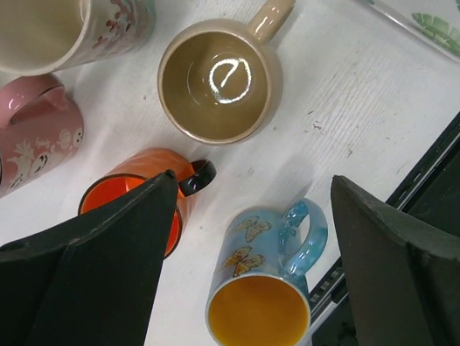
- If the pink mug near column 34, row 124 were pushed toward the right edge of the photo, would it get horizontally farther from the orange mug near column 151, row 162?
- No.
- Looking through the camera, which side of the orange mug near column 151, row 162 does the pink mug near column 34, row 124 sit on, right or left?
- Left.
